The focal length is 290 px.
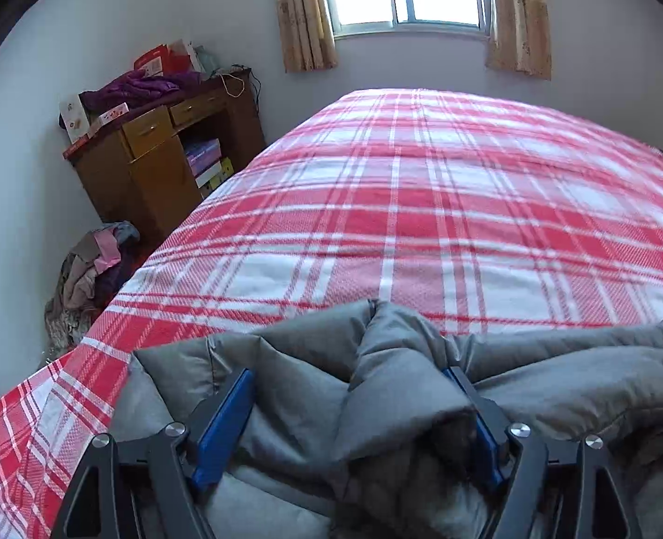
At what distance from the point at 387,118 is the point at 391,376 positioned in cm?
49.0

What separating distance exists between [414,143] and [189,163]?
4.214ft

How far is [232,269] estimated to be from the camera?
0.630 feet

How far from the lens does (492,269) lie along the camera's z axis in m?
0.154

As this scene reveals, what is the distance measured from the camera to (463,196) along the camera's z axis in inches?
8.63

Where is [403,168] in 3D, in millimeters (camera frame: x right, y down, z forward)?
(72, -103, 272)

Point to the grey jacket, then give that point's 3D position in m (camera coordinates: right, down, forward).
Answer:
[552, 383], at (0.088, 0.044, 0.082)

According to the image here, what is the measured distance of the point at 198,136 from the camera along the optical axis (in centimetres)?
144.6

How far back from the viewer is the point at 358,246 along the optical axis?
18.6 centimetres

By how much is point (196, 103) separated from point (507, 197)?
1.497m

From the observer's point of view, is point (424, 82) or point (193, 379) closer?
point (193, 379)

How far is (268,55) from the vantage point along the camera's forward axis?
4.675ft

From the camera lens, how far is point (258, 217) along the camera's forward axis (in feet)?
0.782

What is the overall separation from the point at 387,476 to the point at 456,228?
6.56 inches

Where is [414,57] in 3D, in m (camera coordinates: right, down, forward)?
(0.455, -1.235, 1.263)

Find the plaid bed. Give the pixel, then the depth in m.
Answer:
(435,197), 0.221 m

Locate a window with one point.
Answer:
[407,2]

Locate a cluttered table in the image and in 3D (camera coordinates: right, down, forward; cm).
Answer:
(156,151), at (-75.5, -52.5, 99.9)

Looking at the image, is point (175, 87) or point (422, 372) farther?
point (175, 87)

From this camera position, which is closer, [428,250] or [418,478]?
[418,478]

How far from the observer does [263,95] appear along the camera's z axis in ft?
5.347
